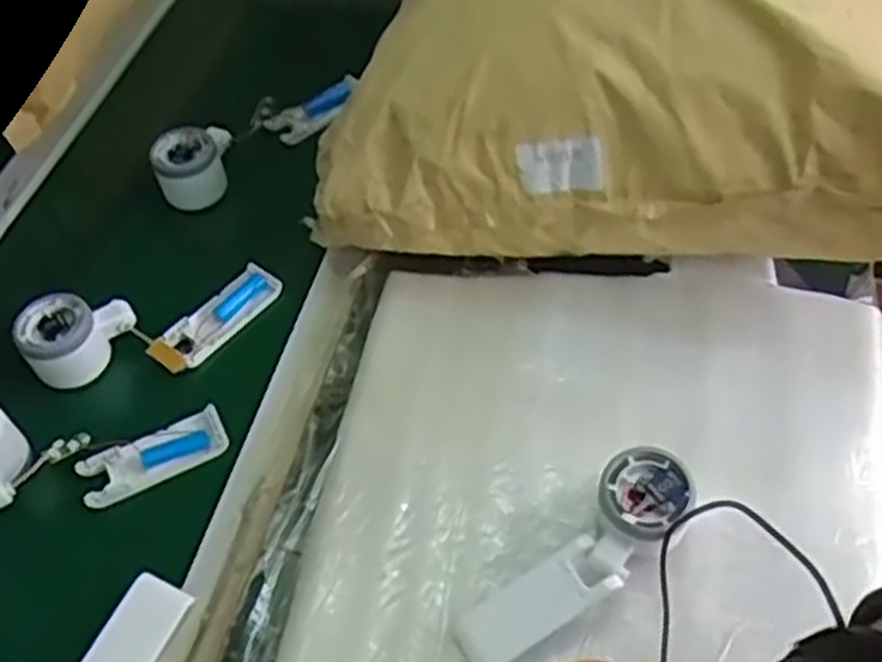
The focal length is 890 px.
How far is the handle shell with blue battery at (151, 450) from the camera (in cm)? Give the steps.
Edge pixels: (82, 499), (227, 435)
Actual size: about 11.6 cm
Apparent size = sqrt((227 - 82)^2 + (499 - 435)^2) = 158 px
Depth = focal length * actual size / apparent size = 890 * 11.6 / 158 = 65.3 cm
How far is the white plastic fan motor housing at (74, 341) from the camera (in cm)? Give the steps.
Edge pixels: (12, 324), (136, 323)
Actual size: about 9.8 cm
Apparent size = sqrt((136 - 12)^2 + (324 - 323)^2) = 124 px
Depth = focal length * actual size / apparent size = 890 * 9.8 / 124 = 70.3 cm
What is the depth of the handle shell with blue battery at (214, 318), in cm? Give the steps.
Edge pixels: (162, 365), (273, 275)
Actual size: about 11.7 cm
Apparent size = sqrt((273 - 162)^2 + (365 - 275)^2) = 143 px
Depth = focal length * actual size / apparent size = 890 * 11.7 / 143 = 72.8 cm
